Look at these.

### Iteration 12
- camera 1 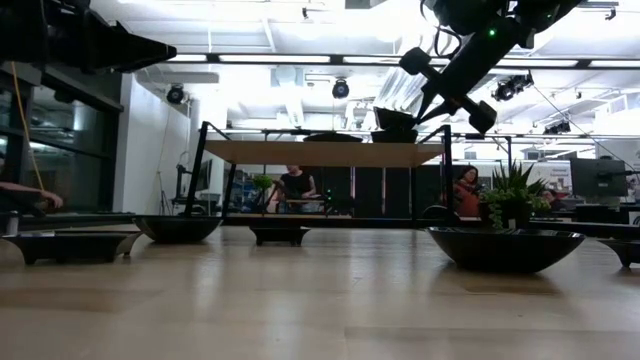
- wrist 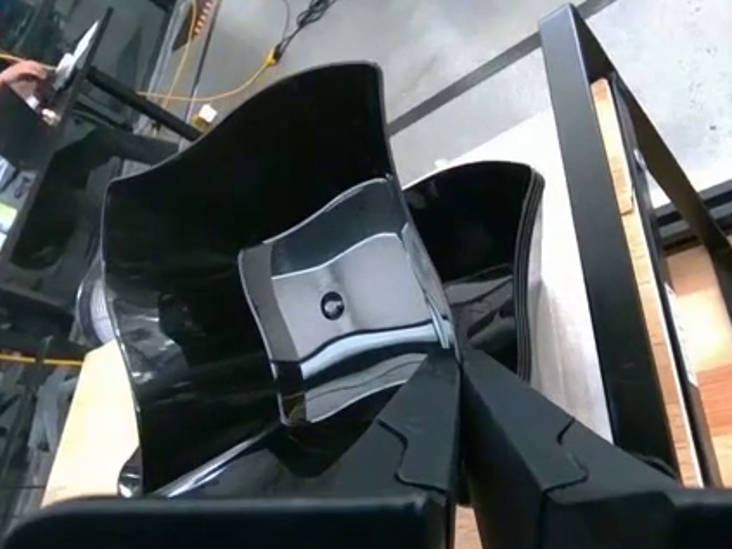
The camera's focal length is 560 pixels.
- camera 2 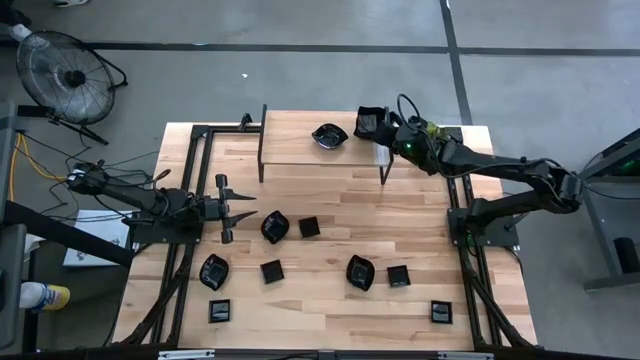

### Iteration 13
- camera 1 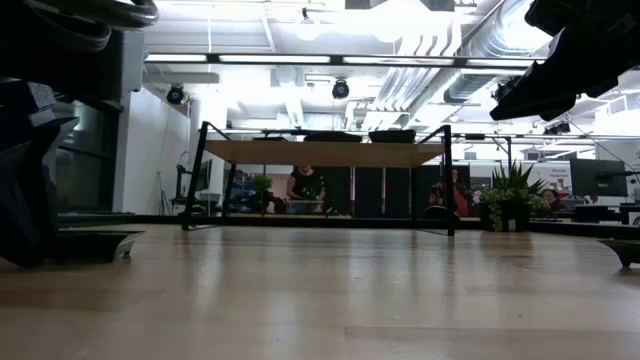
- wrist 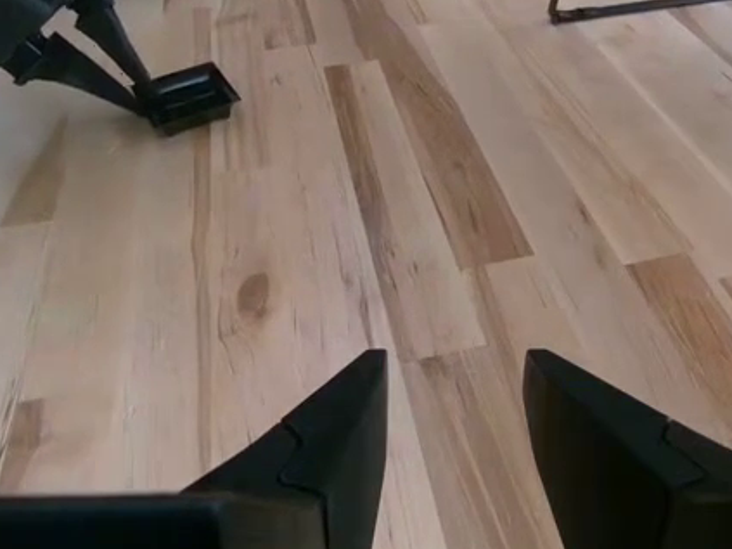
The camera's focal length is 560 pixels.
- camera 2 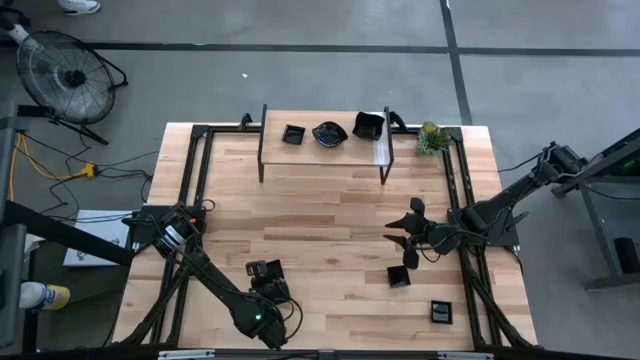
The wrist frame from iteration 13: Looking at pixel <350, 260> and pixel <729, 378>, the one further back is pixel <350, 260>.
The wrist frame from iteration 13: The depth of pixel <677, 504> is 0.05 meters.
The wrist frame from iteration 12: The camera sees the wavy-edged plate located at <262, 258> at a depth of 0.16 meters.
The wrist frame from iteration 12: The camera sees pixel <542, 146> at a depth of 0.19 meters.
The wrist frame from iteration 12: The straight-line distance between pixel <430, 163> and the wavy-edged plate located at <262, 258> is 1.74 meters.
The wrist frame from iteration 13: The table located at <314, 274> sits 0.31 meters from the camera.
